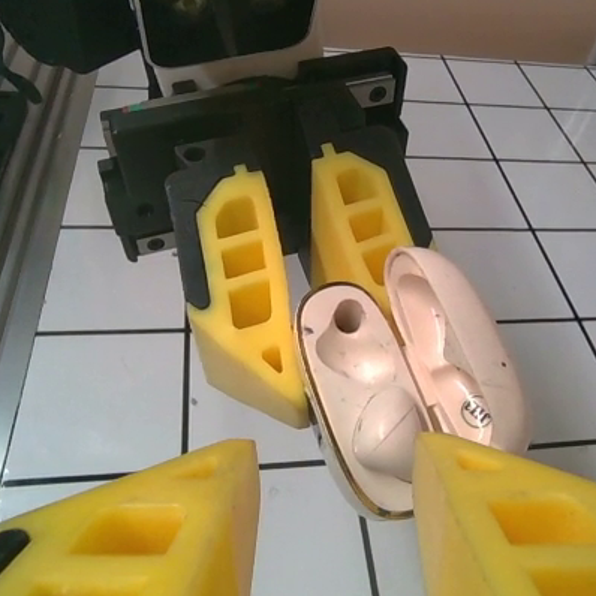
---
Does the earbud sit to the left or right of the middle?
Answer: Right
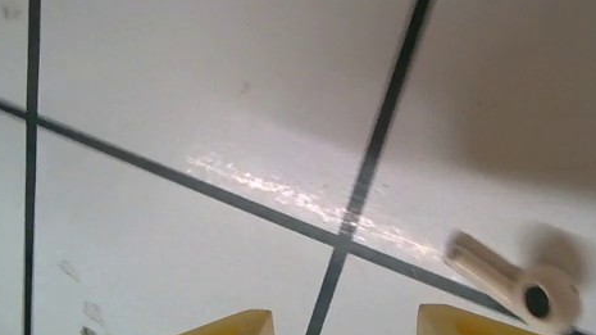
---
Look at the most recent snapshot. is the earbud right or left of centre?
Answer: Right
